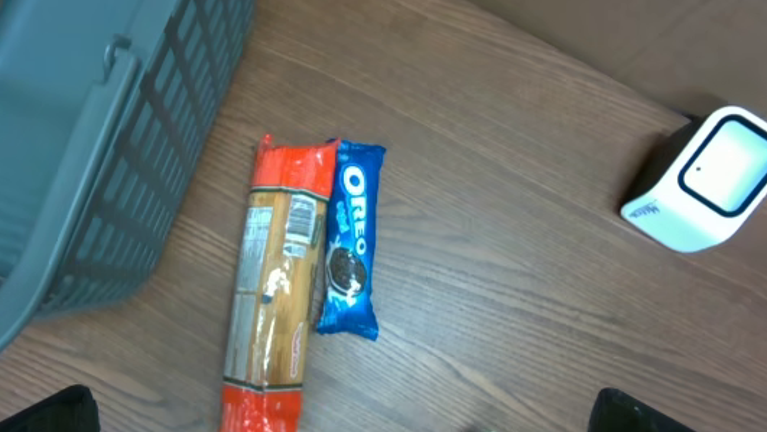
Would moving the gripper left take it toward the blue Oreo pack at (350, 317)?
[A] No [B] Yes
[A]

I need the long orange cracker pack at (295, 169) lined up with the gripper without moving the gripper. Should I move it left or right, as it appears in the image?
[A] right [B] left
[A]

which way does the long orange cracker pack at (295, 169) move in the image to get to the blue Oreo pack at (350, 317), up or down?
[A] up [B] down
[B]

